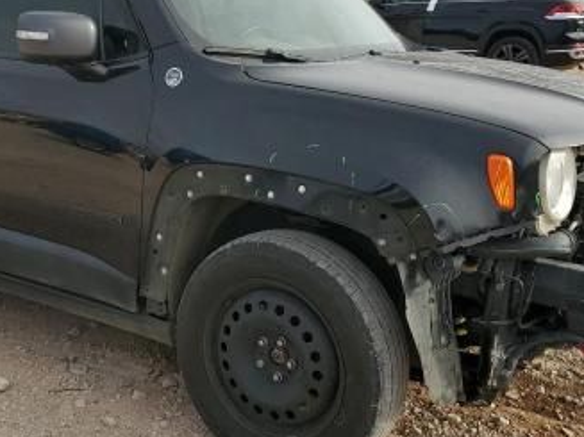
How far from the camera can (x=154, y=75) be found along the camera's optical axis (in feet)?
9.83

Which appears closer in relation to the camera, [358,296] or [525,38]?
[358,296]

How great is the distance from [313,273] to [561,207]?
78cm

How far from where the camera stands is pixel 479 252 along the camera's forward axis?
2.60 meters

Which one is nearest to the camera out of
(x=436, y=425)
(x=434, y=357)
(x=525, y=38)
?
(x=434, y=357)

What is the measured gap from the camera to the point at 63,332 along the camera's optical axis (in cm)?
406

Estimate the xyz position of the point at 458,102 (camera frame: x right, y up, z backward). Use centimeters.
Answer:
(52, 37, -276)

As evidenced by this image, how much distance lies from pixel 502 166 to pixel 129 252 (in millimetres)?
1355

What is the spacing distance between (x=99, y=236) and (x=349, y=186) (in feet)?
3.48

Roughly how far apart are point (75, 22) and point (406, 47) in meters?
1.70

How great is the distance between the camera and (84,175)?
3.13 meters

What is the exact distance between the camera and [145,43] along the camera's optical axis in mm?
3037

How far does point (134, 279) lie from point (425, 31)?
10.6 meters

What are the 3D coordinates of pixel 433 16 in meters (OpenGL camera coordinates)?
(2.10, 3.02, -13.06)

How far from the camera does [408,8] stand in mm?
13103

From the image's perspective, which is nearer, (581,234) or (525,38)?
(581,234)

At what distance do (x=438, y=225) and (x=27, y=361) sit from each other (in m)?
2.09

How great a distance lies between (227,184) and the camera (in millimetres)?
2832

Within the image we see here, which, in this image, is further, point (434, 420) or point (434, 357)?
point (434, 420)

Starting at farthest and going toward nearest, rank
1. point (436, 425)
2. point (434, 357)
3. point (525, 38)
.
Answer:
point (525, 38), point (436, 425), point (434, 357)

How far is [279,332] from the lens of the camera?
2.84 m

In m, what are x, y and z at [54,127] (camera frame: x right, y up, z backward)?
(-0.89, 0.34, -3.16)

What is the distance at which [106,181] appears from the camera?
308 cm
